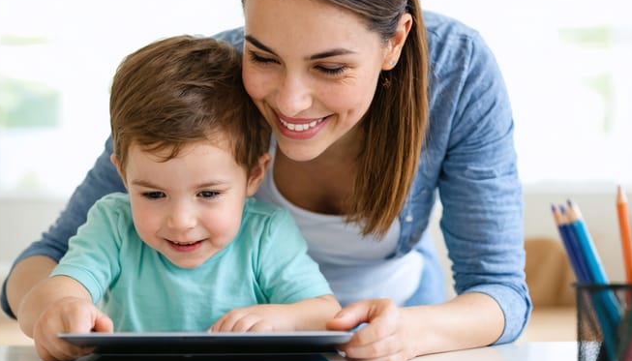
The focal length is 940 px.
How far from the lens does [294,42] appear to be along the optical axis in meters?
1.09

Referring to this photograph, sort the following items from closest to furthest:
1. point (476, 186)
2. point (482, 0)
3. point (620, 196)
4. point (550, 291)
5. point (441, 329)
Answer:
point (620, 196)
point (441, 329)
point (476, 186)
point (550, 291)
point (482, 0)

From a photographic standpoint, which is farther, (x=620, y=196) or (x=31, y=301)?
(x=31, y=301)

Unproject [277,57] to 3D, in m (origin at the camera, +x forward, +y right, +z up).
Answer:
(1.12, -0.05, 0.15)

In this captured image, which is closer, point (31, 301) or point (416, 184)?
point (31, 301)

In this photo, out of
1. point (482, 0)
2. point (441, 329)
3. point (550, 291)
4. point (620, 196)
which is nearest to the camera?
point (620, 196)

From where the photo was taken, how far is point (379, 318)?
0.95 m

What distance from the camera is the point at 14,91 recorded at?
454 centimetres

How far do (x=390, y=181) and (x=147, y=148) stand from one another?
37 centimetres

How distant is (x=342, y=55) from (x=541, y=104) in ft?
11.2

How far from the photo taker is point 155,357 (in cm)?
92

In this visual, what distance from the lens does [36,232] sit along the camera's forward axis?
4406 mm

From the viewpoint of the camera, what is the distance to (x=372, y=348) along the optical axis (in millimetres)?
914

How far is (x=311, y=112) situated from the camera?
3.85 ft

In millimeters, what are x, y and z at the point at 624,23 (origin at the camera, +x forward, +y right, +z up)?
(4388, 1419, 721)

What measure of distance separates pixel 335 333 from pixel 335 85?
0.41m

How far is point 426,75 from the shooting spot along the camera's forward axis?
51.8 inches

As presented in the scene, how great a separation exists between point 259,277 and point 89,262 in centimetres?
22

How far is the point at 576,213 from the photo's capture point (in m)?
0.84

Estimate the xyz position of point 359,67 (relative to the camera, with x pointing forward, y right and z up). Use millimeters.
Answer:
(1152, 53, 138)

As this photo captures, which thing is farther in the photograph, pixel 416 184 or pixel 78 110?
pixel 78 110

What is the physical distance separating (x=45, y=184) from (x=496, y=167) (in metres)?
3.53

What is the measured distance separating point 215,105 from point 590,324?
1.79ft
